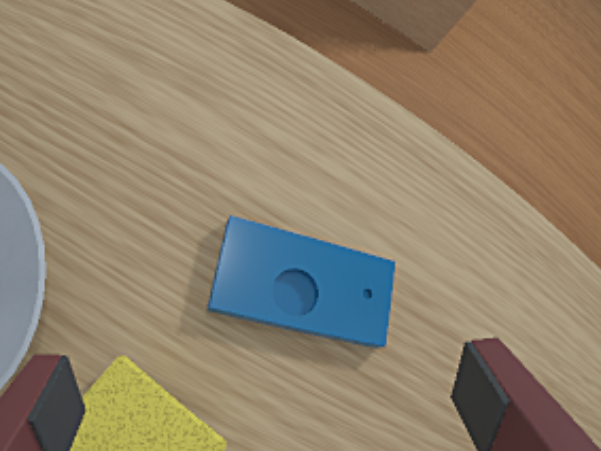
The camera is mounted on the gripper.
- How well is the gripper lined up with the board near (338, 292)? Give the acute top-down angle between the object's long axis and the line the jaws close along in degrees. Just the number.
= 13
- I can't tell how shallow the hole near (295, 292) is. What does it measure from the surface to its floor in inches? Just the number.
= 0.2
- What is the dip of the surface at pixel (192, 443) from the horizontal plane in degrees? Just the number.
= 0
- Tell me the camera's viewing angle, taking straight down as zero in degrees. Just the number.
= 26
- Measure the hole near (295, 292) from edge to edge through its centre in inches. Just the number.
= 1.0
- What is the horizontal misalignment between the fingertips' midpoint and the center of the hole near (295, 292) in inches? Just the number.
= 2.4
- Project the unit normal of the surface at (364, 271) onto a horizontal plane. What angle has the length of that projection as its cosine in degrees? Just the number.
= 90
